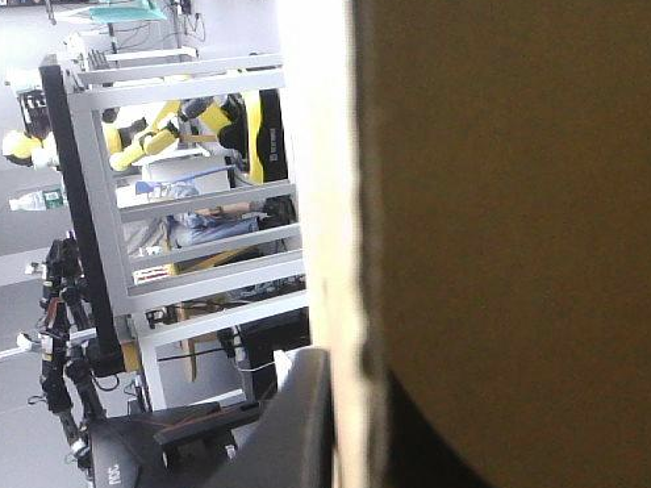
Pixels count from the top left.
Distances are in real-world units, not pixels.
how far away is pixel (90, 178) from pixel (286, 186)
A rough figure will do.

4 feet

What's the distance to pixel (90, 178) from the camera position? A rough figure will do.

6 feet

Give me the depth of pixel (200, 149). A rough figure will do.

12 feet

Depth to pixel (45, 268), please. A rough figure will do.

8 feet

